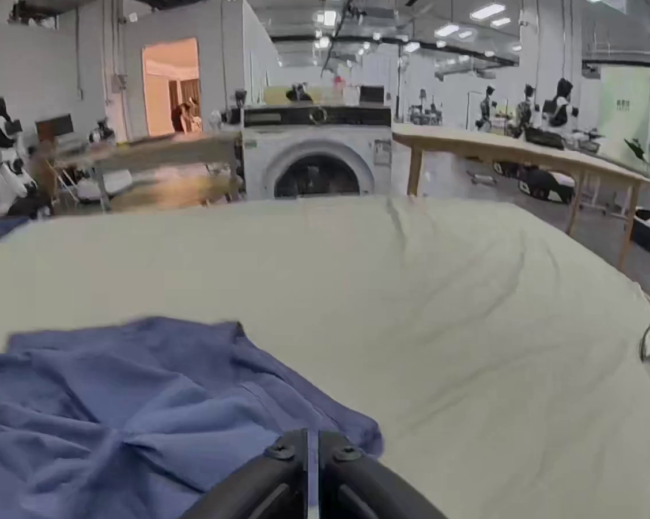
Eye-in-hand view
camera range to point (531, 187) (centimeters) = 343
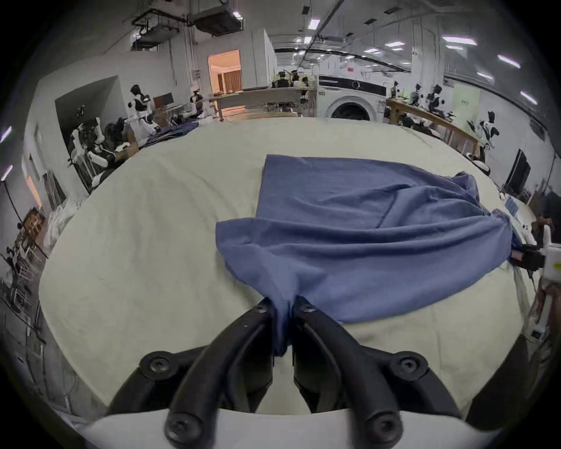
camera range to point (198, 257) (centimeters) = 19
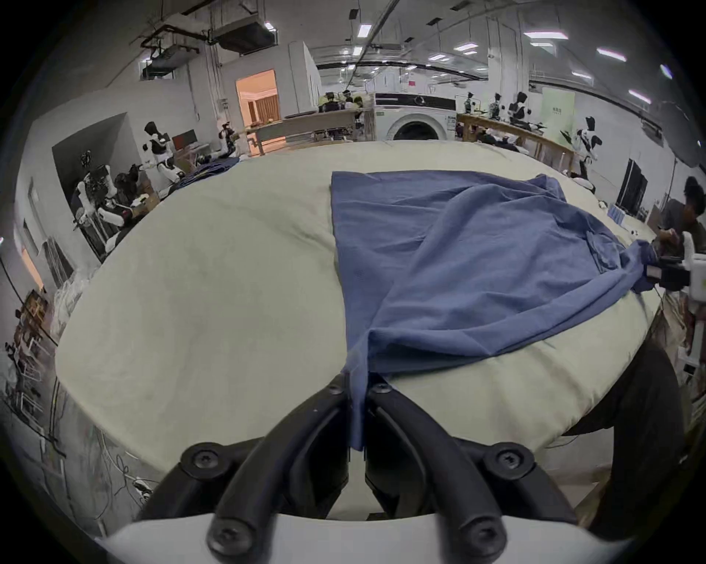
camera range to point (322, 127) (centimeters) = 120
